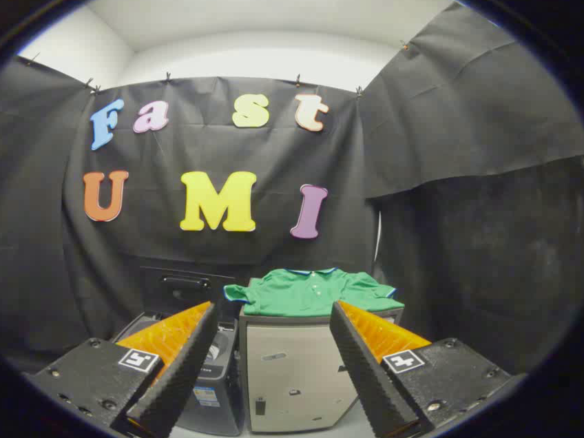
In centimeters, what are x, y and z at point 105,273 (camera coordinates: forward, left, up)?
(87.7, 104.2, -35.3)

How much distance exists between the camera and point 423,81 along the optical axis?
0.616 metres

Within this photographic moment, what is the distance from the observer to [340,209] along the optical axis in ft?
3.660

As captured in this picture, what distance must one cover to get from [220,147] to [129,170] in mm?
519

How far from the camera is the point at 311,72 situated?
1.114 metres

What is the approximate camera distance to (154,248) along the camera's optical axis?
94.8cm

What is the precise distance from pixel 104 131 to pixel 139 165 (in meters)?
0.415

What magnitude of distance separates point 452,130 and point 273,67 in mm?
1108

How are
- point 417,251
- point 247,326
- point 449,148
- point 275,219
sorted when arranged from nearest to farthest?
point 247,326 < point 449,148 < point 417,251 < point 275,219

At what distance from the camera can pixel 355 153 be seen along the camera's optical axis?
113.0cm

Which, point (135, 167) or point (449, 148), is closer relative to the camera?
point (449, 148)

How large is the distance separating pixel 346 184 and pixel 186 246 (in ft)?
2.873

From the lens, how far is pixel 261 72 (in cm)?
104.5

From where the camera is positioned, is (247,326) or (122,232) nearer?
(247,326)

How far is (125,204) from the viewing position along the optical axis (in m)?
0.910

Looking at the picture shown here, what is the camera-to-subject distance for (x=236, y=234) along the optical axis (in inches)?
40.63

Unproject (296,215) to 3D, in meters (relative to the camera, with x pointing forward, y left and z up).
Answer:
(1.091, -0.022, 0.017)
